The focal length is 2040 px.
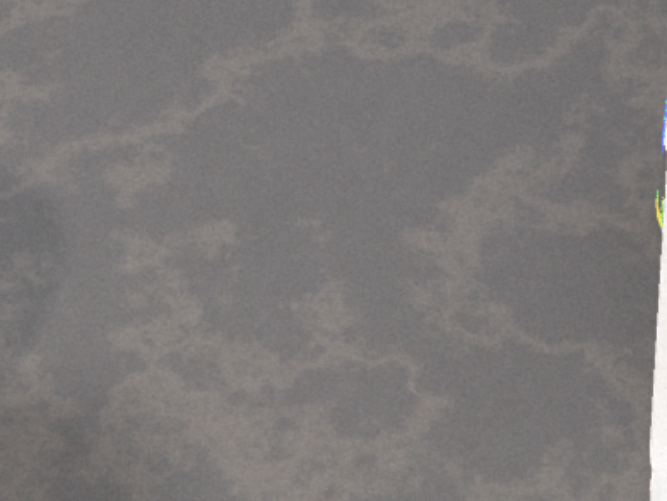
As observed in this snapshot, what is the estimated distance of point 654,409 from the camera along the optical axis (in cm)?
63.0

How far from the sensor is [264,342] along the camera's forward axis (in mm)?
690

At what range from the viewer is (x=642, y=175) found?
2.406 ft

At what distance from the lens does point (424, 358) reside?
0.683 metres

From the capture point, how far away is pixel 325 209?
72.9 centimetres

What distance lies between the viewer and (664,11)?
0.790 meters
